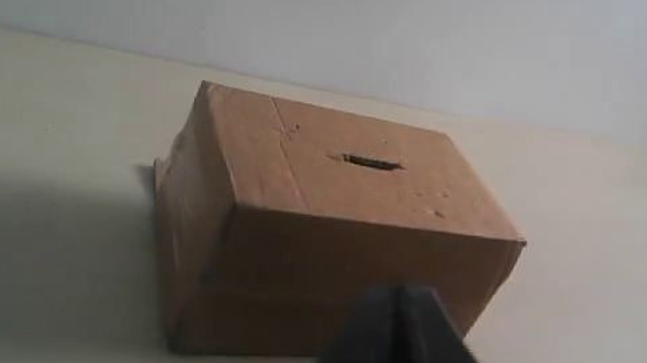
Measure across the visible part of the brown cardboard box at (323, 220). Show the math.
True size ≈ 22.8 cm
Edge pixels: (157, 217), (510, 224)
Size in pixels = √((510 - 157)² + (224 - 217)²) = 353 px
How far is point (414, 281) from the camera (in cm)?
40.0
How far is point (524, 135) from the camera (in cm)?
95.1
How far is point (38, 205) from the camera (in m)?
0.424
